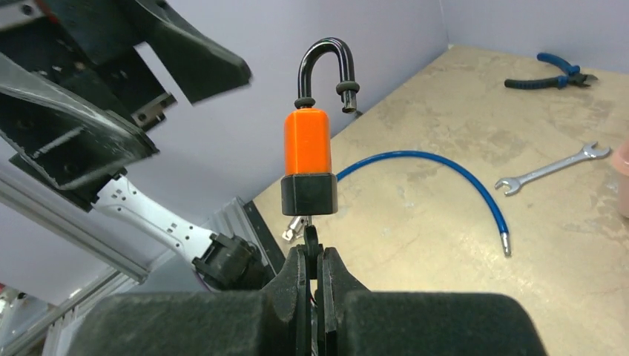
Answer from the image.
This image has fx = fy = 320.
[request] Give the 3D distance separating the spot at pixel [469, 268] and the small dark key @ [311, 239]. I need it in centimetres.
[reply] 42.1
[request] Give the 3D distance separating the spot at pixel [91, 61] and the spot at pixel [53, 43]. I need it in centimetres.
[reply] 2.1
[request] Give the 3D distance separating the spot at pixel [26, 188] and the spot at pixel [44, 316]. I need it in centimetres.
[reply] 56.5
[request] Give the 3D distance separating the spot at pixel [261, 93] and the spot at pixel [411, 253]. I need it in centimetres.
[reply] 48.5
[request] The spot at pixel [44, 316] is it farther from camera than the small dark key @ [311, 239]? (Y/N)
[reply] Y
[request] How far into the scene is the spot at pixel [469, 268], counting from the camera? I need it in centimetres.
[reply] 47.6
